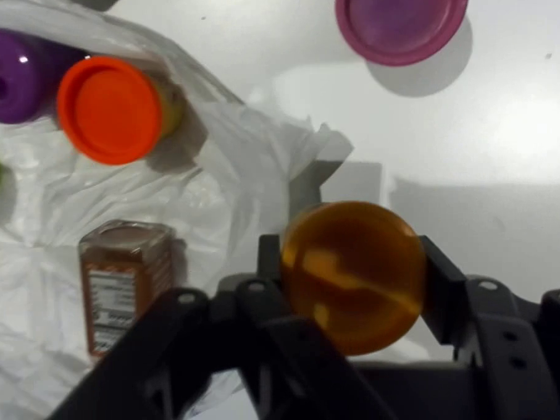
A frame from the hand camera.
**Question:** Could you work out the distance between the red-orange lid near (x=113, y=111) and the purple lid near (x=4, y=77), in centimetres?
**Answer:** 5.4

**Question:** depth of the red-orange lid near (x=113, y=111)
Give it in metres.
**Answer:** 0.217

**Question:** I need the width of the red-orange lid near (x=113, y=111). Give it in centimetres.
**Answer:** 5.3

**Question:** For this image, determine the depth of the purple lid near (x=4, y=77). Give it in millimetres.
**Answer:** 216

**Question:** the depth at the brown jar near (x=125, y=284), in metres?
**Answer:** 0.252

